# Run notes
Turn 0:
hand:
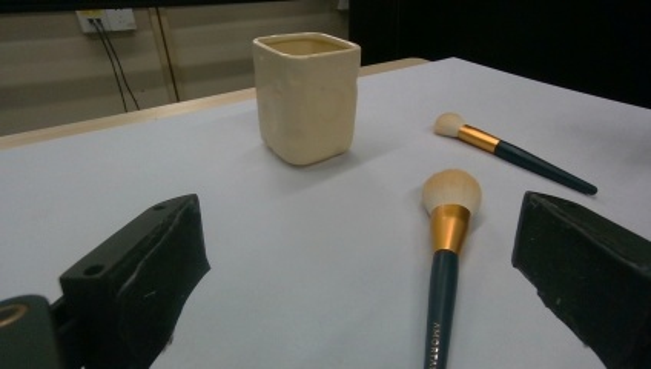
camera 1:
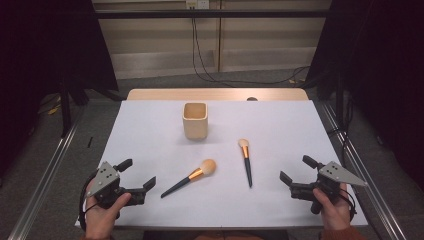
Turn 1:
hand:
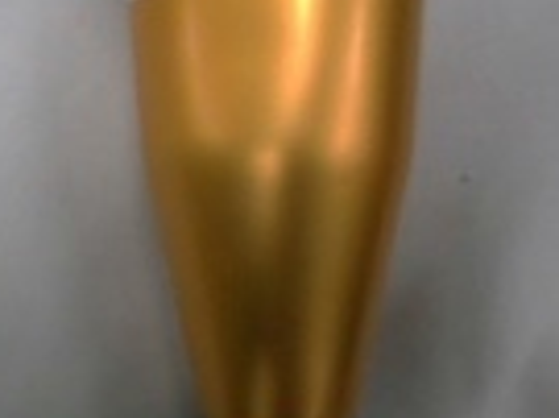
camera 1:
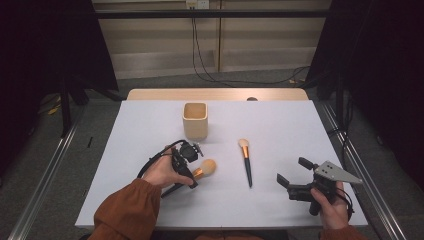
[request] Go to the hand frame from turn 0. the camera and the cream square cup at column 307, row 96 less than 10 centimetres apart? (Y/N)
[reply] N
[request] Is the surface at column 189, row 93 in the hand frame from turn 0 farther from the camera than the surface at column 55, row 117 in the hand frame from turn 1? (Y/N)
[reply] Y
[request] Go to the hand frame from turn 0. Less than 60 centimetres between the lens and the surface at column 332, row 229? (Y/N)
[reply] Y
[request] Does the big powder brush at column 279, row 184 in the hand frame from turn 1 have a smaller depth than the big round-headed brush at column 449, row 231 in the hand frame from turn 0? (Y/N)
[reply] Y
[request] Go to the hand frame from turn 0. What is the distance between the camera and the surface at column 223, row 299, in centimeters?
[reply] 20.7 centimetres
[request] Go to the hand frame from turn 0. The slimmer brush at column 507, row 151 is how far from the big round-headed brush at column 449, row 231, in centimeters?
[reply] 17.4 centimetres
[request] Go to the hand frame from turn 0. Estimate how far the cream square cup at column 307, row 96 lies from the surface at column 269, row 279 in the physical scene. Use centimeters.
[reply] 15.4 centimetres
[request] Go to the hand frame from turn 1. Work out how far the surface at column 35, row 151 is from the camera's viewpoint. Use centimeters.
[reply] 10.4 centimetres
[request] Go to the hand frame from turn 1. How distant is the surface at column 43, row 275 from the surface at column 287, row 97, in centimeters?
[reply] 3.8 centimetres
